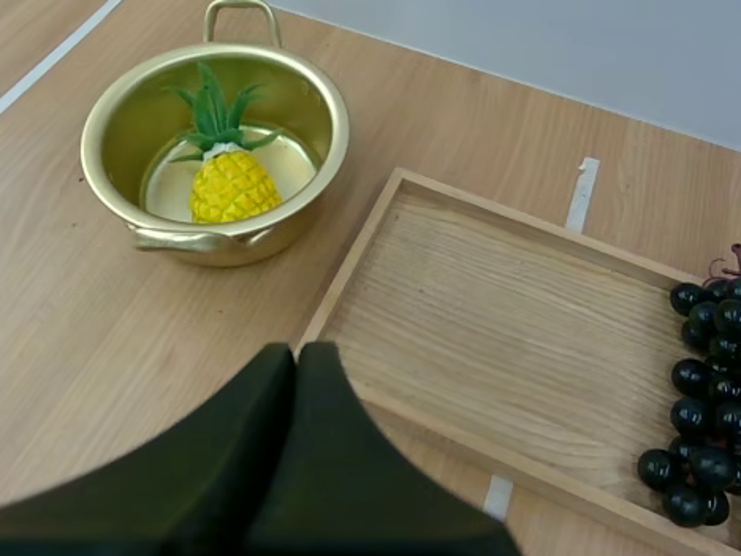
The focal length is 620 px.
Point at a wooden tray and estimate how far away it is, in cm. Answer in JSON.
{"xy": [493, 330], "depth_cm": 38.0}
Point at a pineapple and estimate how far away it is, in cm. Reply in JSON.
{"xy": [231, 187], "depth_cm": 37.9}
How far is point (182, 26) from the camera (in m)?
0.553
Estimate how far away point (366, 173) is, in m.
0.461
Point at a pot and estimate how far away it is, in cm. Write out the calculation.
Pixel: (133, 129)
Edges: (150, 61), (294, 238)
Size in pixels = √((294 − 150)² + (238 − 61)²) = 228 px
Actual size ≈ 15.7 cm
Depth = focal length × actual size ÷ size in pixels = 620 × 15.7 ÷ 228 = 42.7 cm
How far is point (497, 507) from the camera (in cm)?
32.8
